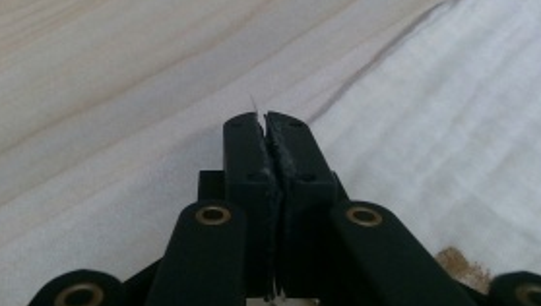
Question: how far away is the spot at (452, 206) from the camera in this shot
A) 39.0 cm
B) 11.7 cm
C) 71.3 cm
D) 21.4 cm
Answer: B)

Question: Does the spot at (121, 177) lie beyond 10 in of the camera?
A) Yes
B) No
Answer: B)

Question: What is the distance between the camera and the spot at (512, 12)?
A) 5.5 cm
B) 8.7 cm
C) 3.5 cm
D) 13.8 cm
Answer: D)

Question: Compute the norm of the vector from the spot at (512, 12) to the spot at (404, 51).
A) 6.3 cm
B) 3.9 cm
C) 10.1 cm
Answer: B)

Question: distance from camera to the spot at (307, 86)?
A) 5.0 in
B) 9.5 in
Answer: A)

